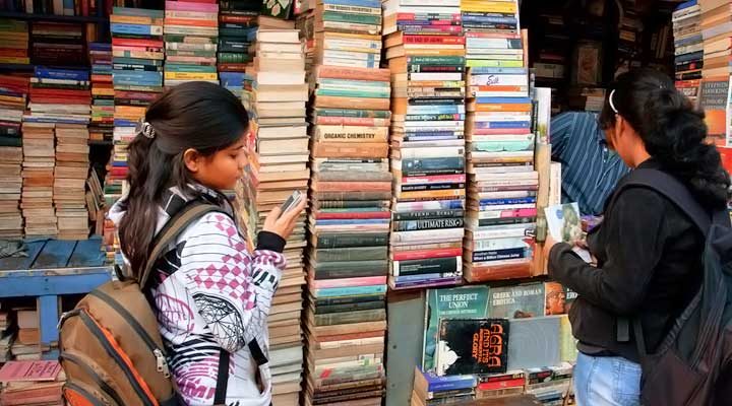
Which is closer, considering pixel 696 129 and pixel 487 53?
pixel 696 129

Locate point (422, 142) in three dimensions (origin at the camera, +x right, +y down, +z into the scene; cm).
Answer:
(24, -26, 246)

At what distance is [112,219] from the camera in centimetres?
135

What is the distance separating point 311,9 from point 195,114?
65.0 inches

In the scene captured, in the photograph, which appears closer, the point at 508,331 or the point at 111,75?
the point at 508,331

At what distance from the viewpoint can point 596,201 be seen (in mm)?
2660

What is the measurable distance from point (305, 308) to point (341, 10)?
4.37ft

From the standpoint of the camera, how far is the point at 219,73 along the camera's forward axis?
12.3ft

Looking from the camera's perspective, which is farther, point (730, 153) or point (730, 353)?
point (730, 153)

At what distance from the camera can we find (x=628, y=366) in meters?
1.48

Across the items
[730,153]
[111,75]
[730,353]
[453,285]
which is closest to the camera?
[730,353]

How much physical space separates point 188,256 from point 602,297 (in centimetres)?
101

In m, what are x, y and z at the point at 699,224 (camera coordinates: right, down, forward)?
(0.79, 0.05, 1.35)

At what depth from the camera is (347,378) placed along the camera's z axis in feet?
8.29

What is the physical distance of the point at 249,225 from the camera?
2.60m

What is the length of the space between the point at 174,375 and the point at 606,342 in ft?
3.55

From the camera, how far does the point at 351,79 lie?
7.96 ft

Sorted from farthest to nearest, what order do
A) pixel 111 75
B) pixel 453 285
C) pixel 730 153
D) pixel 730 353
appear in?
1. pixel 111 75
2. pixel 453 285
3. pixel 730 153
4. pixel 730 353

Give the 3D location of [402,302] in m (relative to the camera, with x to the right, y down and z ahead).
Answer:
(0.16, 0.45, 2.58)

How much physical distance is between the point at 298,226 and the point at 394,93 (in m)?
0.73

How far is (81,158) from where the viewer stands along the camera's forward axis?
420cm

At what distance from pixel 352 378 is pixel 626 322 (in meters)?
1.37

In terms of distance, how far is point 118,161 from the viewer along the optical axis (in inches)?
140
